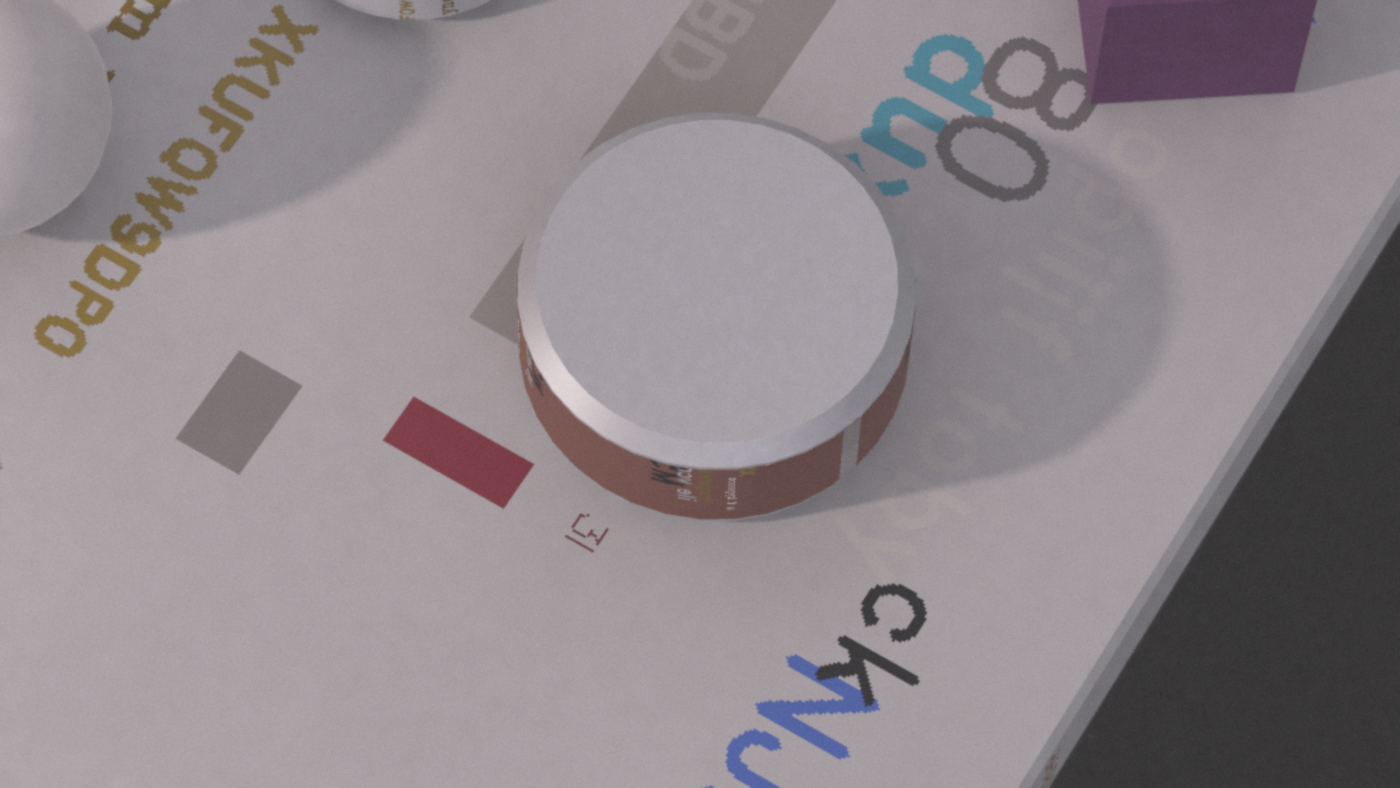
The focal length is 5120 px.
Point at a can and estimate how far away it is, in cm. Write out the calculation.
Location: (715, 316)
Edges: (716, 113), (716, 520)
Size in pixels = 520 - 113 = 407 px
Real size ≈ 8.8 cm
Distance from the camera = focal length · real size / size in pixels = 5120 · 8.8 / 407 = 110.7 cm
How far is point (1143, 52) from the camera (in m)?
1.126
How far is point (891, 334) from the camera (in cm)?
108.3
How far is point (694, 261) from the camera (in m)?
1.089
